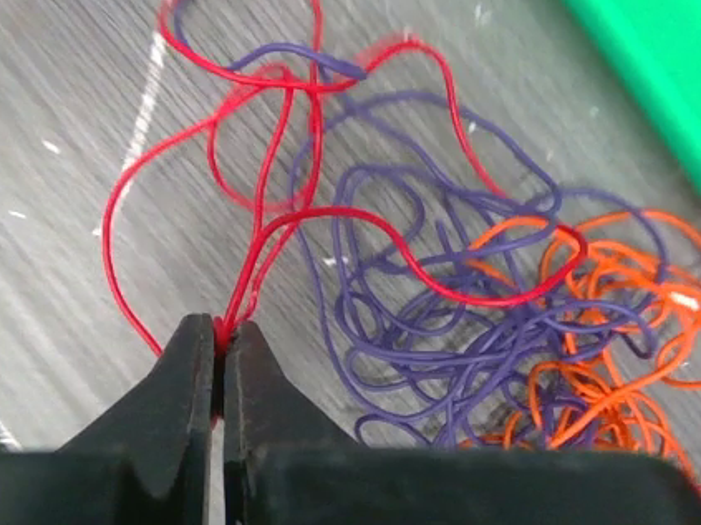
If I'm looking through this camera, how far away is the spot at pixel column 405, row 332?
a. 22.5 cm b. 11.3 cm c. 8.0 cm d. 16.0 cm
a

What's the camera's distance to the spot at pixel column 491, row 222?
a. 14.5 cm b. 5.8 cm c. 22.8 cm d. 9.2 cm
c

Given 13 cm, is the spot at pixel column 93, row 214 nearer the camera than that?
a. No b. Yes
a

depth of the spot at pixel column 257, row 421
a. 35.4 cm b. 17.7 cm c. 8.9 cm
c

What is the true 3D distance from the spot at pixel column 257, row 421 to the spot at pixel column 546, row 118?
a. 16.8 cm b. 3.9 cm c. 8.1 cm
a

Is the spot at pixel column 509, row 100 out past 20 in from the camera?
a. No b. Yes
a

